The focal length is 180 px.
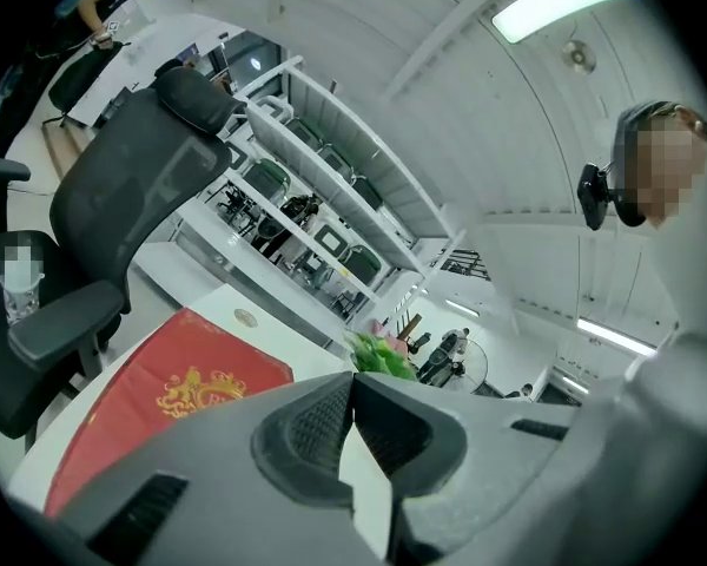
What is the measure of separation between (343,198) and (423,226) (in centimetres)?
84.0

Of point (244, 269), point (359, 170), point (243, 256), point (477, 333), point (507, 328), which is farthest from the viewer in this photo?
point (477, 333)

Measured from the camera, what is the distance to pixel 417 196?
1.288m

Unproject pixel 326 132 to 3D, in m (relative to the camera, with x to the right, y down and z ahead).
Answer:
(-0.220, -1.288, 1.248)

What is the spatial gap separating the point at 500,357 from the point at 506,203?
133.42 inches

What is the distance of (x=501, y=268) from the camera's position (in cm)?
239.8

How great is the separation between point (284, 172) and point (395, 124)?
5.388 ft

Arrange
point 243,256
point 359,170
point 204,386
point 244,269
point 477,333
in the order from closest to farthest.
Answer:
1. point 204,386
2. point 244,269
3. point 243,256
4. point 359,170
5. point 477,333

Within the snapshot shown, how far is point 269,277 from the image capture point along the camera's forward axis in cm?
120.7

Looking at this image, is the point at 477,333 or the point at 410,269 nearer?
the point at 410,269

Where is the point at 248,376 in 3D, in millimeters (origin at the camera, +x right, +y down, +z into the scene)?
(-115, 103, 164)

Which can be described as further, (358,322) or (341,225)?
(358,322)

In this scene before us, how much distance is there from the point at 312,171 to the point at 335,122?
17.93 inches

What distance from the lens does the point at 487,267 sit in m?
2.373

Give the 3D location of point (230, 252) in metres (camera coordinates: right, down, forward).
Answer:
(-0.771, -0.191, 0.974)

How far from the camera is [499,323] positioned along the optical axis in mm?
3603

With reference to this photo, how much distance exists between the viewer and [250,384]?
15.7cm

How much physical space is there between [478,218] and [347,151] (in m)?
1.871

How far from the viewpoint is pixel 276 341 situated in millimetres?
358

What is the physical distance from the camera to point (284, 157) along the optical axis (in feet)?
4.154

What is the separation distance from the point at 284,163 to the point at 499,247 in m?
3.010

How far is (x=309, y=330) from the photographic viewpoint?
1848 millimetres

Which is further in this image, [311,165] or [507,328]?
[507,328]
